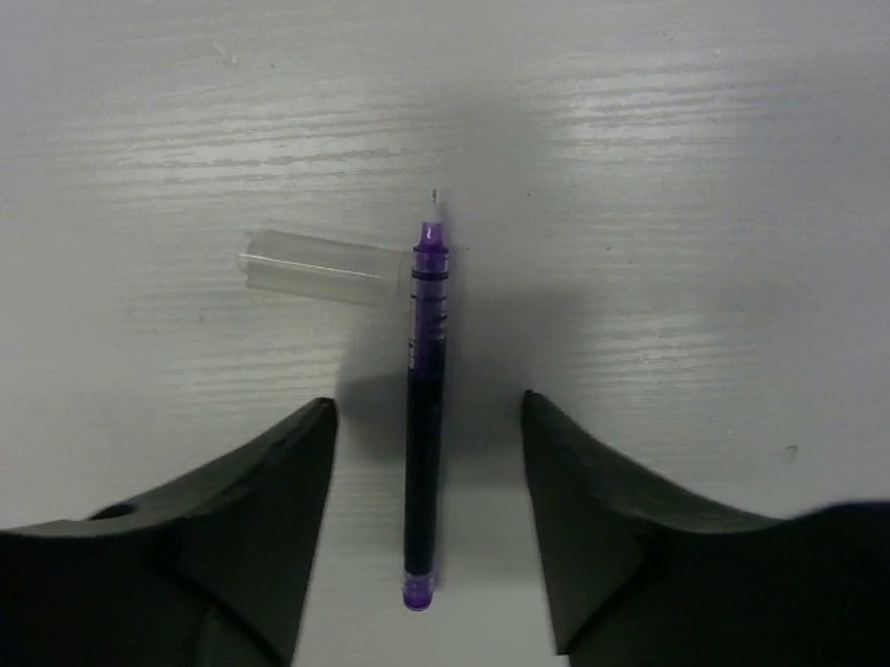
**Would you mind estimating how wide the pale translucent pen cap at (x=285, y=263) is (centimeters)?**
1.5 cm.

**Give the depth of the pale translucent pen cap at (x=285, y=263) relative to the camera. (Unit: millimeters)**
143 mm.

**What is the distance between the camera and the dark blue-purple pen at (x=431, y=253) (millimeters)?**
133 mm.

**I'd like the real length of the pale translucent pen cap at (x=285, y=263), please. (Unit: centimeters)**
4.6 cm.

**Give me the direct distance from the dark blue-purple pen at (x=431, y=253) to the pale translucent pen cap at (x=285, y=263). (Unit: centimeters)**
4.0 cm.

